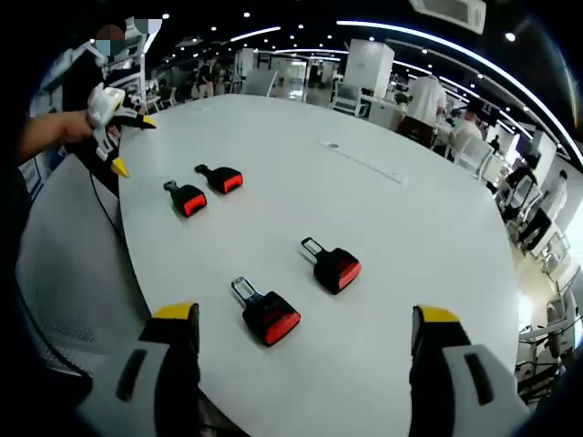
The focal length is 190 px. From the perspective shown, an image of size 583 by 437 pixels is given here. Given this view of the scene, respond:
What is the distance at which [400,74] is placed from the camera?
3.206m

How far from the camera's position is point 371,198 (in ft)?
1.258

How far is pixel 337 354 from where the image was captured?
172 mm

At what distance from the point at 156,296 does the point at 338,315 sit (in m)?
0.235

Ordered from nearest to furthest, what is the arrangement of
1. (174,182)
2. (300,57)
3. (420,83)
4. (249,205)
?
1. (249,205)
2. (174,182)
3. (420,83)
4. (300,57)

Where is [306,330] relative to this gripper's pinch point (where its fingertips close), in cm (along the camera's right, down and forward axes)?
(0.6, 5.8, 6.6)

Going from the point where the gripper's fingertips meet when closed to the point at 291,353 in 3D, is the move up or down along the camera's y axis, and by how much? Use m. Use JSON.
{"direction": "down", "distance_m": 0.077}

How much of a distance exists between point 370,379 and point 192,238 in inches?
12.04

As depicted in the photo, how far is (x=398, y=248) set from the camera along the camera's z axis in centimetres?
29.2

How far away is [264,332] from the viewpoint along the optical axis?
6.49 inches

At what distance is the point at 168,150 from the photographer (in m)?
0.494

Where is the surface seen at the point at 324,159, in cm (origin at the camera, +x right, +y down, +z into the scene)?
(7.1, -16.8, 49.0)

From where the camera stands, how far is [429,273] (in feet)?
0.840

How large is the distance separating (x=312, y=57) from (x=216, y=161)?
5564 mm

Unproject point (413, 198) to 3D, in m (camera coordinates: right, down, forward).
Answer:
(0.283, -0.062, 0.412)

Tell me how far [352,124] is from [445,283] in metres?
0.851

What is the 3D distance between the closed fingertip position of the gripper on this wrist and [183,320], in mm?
80

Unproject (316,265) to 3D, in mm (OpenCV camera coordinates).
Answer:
(23, 53, 237)

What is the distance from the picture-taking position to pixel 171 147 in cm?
51.0

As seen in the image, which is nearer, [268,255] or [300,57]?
[268,255]

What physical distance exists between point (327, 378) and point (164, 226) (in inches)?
12.94

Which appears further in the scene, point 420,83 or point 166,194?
point 420,83

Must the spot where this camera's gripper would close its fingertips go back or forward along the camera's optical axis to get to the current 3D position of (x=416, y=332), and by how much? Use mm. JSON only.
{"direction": "back", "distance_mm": 47}

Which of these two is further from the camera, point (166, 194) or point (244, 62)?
point (244, 62)

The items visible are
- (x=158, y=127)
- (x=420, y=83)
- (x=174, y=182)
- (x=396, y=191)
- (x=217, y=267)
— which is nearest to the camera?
(x=217, y=267)

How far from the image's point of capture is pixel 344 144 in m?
0.603

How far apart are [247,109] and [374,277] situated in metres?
1.036
